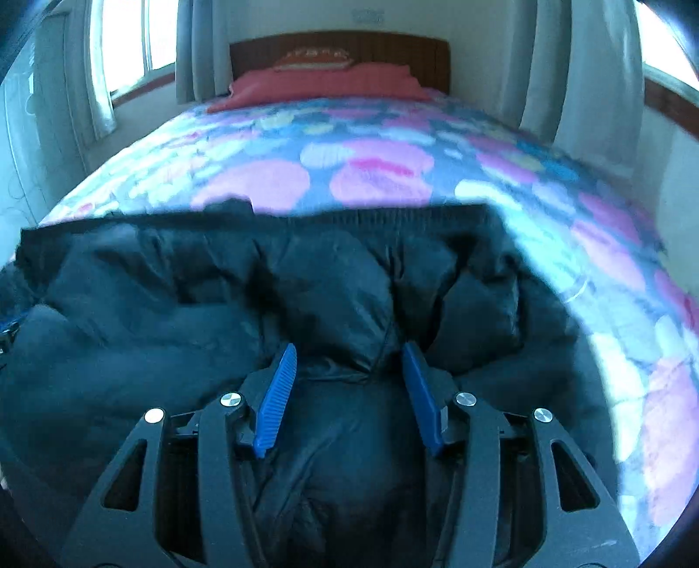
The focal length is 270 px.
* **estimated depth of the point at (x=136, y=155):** 53.6 cm
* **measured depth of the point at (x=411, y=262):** 13.3 cm
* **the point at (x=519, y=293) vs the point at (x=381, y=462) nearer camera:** The point at (x=381, y=462)
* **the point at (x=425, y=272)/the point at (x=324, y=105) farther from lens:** The point at (x=324, y=105)
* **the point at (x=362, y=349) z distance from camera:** 11.7 cm
